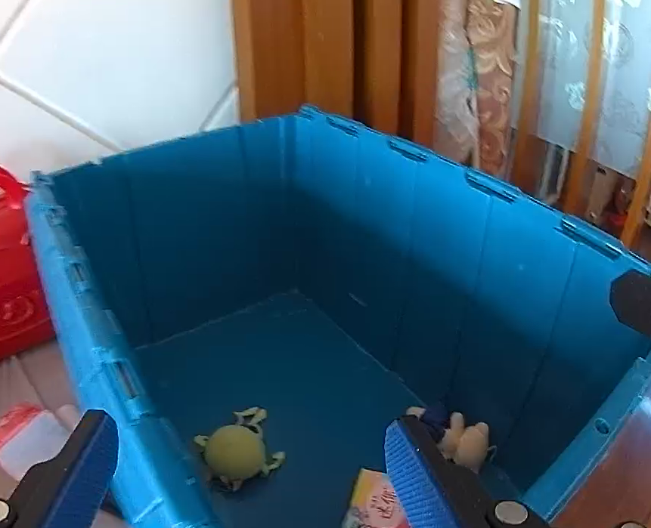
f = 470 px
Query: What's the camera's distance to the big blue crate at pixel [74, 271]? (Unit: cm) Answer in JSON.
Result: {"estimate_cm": 28.1}
